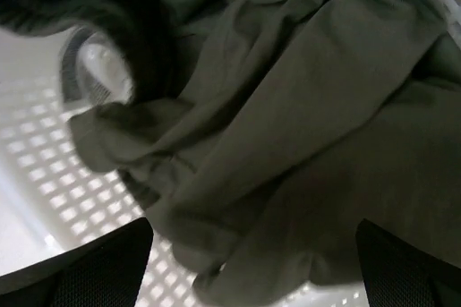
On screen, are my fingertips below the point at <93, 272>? no
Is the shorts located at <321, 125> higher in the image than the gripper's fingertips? yes
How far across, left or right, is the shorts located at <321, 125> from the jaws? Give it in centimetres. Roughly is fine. 3 centimetres right
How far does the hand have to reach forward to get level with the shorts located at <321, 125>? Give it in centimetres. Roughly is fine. approximately 4 centimetres
